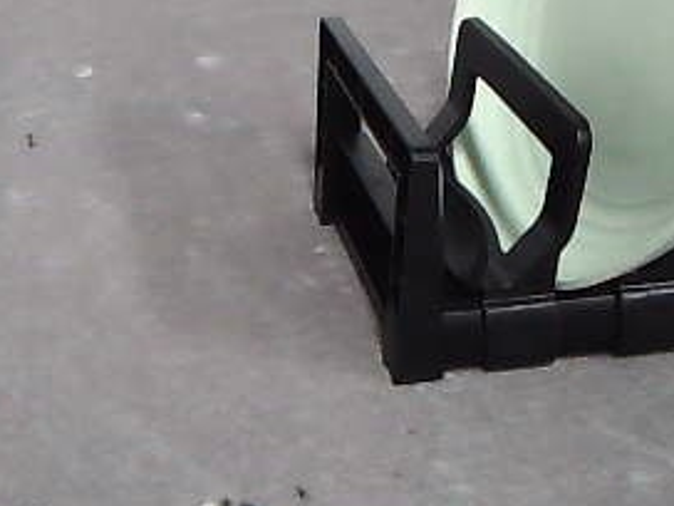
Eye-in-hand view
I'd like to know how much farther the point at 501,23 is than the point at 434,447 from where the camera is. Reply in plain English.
Along the optical axis, the point at 501,23 lies beyond the point at 434,447 by 12.1 cm.

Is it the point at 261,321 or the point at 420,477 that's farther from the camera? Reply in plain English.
Of the point at 261,321 and the point at 420,477, the more remote from the camera is the point at 261,321.

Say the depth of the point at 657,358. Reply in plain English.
The image puts the point at 657,358 at a depth of 35.9 cm.

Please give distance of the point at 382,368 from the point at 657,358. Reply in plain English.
In the real scene, the point at 382,368 and the point at 657,358 are separated by 8.5 cm, point to point.

